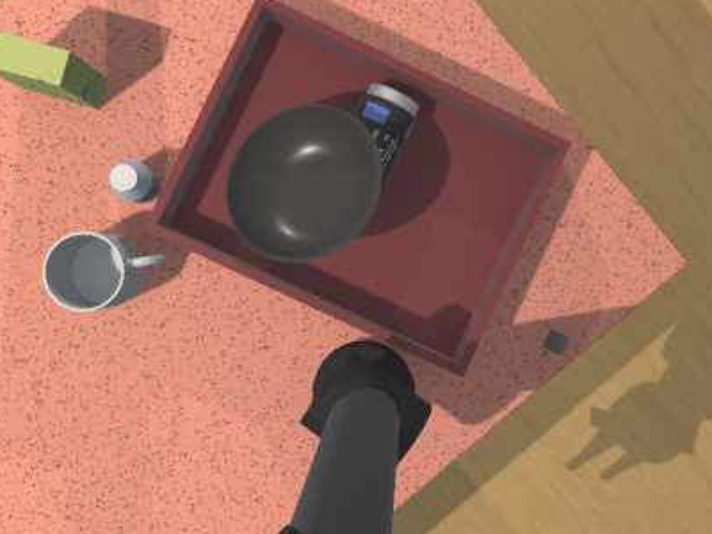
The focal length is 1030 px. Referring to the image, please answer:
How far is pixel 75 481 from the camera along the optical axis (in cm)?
125.8

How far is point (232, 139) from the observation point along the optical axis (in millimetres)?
1252

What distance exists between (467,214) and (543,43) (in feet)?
2.782

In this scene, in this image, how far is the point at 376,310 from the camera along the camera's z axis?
1.256m

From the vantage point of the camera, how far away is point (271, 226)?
46.66 inches

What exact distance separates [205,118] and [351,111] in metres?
0.182

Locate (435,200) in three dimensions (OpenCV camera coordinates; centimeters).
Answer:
(9.7, -8.1, 125.5)

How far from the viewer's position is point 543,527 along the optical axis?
199.0 centimetres

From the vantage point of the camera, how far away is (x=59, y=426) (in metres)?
1.257

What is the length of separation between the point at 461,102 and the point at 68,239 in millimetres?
468

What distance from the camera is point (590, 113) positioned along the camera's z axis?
1984 mm

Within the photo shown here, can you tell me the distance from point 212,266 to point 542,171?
0.412 m

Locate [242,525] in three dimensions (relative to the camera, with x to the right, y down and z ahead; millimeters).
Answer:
(-134, 309, 1260)

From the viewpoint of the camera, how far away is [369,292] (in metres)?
1.255

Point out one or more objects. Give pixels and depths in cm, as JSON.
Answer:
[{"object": "mug", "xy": [95, 271], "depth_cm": 125.2}, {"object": "bowl", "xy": [303, 184], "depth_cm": 119.6}, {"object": "box", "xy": [40, 68], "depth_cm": 108.4}, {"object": "bottle", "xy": [134, 182], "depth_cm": 115.4}]
